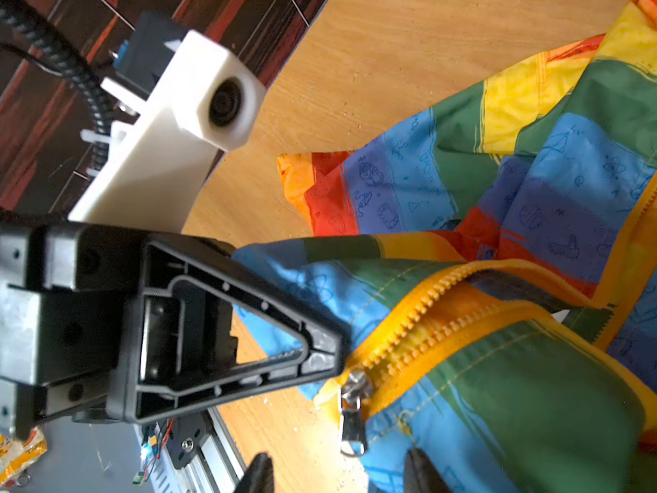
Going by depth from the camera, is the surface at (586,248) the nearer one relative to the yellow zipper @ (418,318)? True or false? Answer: false
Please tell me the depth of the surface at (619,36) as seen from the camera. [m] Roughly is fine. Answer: approximately 0.30 m
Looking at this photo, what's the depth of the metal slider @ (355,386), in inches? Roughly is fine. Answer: approximately 5 in
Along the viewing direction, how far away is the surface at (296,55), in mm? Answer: approximately 626 mm
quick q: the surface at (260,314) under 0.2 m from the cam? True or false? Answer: true
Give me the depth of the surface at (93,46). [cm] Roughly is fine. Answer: approximately 53 cm
